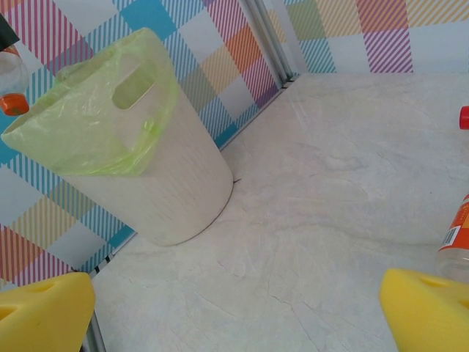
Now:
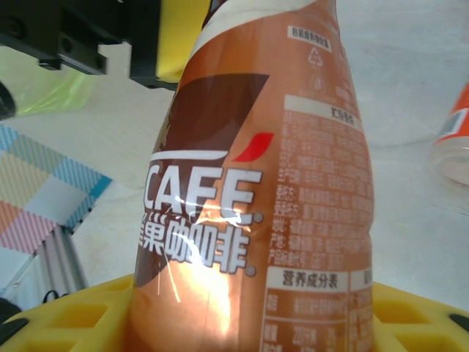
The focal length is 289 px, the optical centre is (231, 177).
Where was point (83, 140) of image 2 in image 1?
[129, 200]
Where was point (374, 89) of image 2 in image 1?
[389, 191]
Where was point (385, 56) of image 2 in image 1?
[398, 163]
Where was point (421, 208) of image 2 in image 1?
hidden
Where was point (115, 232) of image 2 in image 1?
[135, 286]
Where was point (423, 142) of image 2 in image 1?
[433, 246]
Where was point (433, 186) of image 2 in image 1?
hidden
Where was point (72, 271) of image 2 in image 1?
hidden
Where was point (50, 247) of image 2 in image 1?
hidden
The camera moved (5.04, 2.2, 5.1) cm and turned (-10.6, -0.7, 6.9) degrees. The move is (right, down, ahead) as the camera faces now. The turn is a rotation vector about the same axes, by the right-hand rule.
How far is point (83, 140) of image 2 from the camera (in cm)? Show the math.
Same point in image 1: (129, 200)
Lens distortion: small
Corrected for the turn = (129, 200) rotated by (10.6, 0.7, -6.9) degrees = (133, 158)
Shift in x = 133 - 83 = 50 px
Pixels from centre = 133 - 231 = -98 px
Depth = (focal length * move right - pixels from centre * move ahead) / shift = (289 * 5.04 - (-98) * 5.1) / 50 = (1456.56 - (-499.8)) / 50 = 1956.36 / 50 = 39.1 cm
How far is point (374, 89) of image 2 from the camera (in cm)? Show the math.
Same point in image 1: (389, 191)
Lens distortion: small
Corrected for the turn = (389, 191) rotated by (10.6, 0.7, -6.9) degrees = (393, 117)
Shift in y = 117 - 89 = 28 px
Pixels from centre = 117 - 177 = -60 px
Depth = (focal length * move down - pixels from centre * move ahead) / shift = (289 * 2.2 - (-60) * 5.1) / 28 = (635.8 - (-306)) / 28 = 941.8 / 28 = 33.6 cm
